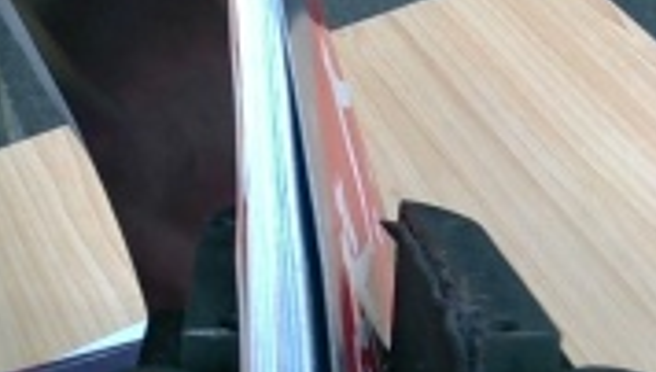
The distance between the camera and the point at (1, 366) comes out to 0.36 meters.
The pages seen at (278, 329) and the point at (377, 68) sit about 0.43 meters from each other.
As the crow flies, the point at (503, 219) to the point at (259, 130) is 0.35 meters.
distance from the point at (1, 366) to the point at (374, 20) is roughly 0.31 meters
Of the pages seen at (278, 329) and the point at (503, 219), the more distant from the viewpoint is the point at (503, 219).
